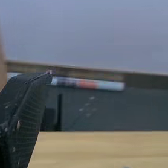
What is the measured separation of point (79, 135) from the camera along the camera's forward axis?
0.965 ft

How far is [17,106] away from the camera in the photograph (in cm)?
6.9

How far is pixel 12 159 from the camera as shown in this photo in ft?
0.224

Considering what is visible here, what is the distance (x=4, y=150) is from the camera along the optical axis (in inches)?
2.57

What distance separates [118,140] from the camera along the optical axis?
0.924 feet

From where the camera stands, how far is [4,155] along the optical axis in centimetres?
6.6

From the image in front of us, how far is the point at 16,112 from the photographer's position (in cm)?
6.8

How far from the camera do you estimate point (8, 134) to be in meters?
0.064

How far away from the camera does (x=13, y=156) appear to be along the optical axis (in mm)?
69
